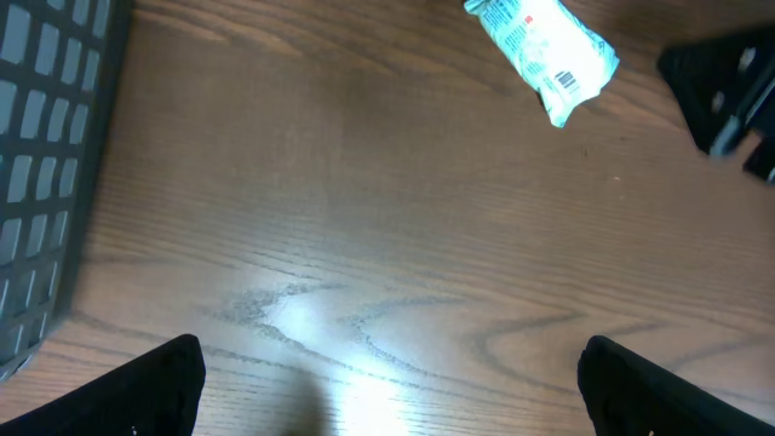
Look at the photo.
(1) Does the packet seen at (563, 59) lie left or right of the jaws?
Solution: right
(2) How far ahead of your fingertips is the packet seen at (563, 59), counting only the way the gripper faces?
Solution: 0.242 m
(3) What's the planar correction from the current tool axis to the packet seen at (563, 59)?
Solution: right: 0.128 m; up: 0.051 m
